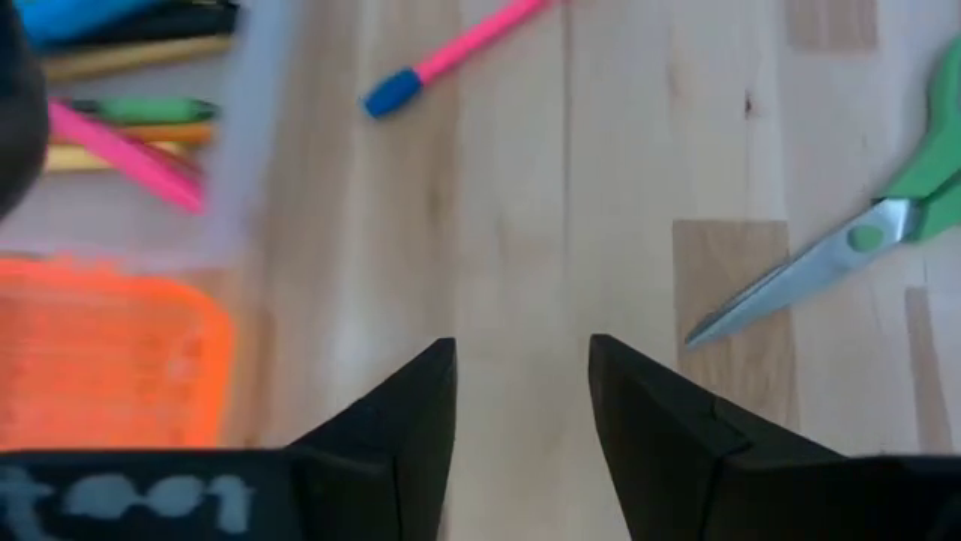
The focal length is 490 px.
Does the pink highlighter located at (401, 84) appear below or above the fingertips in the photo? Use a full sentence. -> The pink highlighter located at (401, 84) appears above the fingertips in the photo.
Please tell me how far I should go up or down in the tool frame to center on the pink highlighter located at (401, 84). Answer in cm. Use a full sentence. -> In the gripper's frame, the vertical correction needed to align with the pink highlighter located at (401, 84) is 6.1 centimeters up.
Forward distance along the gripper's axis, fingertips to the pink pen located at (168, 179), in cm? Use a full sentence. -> Measured along the approach axis, the fingertips are short of the pink pen located at (168, 179) by 8.9 centimeters.
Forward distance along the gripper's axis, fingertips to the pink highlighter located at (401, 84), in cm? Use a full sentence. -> Measured along the approach axis, the fingertips are short of the pink highlighter located at (401, 84) by 11.7 centimeters.
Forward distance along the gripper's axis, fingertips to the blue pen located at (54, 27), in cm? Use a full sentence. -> Measured along the approach axis, the fingertips are short of the blue pen located at (54, 27) by 11.2 centimeters.
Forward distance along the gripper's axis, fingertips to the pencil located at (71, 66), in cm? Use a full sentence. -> Measured along the approach axis, the fingertips are short of the pencil located at (71, 66) by 12.4 centimeters.
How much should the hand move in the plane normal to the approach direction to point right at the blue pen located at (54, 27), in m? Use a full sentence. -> The sideways and vertical offset from the gripper's axis to the blue pen located at (54, 27) is 0.177 meters to the left and 0.082 meters up.
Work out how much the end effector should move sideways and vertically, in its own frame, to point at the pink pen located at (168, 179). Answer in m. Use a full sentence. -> The alignment correction needed for the pink pen located at (168, 179) in the gripper frame is 0.131 meters to the left and 0.027 meters up.
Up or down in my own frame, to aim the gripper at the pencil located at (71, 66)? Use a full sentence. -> In the gripper's own frame, the vertical direction toward the pencil located at (71, 66) is up.
